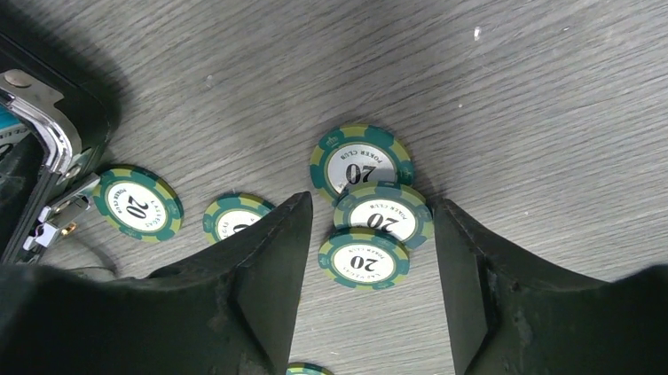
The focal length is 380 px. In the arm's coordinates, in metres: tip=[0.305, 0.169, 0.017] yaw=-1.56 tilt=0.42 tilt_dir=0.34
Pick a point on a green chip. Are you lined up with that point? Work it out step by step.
Green chip: at (236, 210)
Going straight down, the gripper lands at: (370, 206)
Offset right in the picture ≈ -0.058 m
Offset up in the picture ≈ -0.009 m
Picture right, in the arm's axes = (cos(yaw), sin(yaw)) = (cos(-1.56), sin(-1.56)) = (0.011, -1.000)
Picture up, in the arm's axes = (-sin(yaw), cos(yaw)) = (1.000, 0.011)
Move = offset right · picture right + offset up · picture up = -0.058 · (0.011, -1.000) + (-0.009) · (1.000, 0.011) = (-0.010, 0.058) m
New position = tip + move = (0.305, 0.169) + (-0.010, 0.058) = (0.295, 0.227) m
Distance to move = √((-0.010)² + 0.058²) = 0.059 m
Lined up (within 0.02 m)? 0.059 ≥ 0.02, so no
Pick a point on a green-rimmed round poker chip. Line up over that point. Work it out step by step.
Green-rimmed round poker chip: at (382, 206)
Going straight down, the gripper lands at: (370, 206)
Offset right in the picture ≈ 0.004 m
Offset up in the picture ≈ 0.000 m
Picture right, in the arm's axes = (cos(yaw), sin(yaw)) = (cos(-1.56), sin(-1.56)) = (0.011, -1.000)
Picture up, in the arm's axes = (-sin(yaw), cos(yaw)) = (1.000, 0.011)
Move = offset right · picture right + offset up · picture up = 0.004 · (0.011, -1.000) + 0.000 · (1.000, 0.011) = (0.000, -0.004) m
New position = tip + move = (0.305, 0.169) + (0.000, -0.004) = (0.305, 0.165) m
Distance to move = √(0.000² + (-0.004)²) = 0.004 m
Lined up to begin with (within 0.02 m)? 0.004 < 0.02, so yes
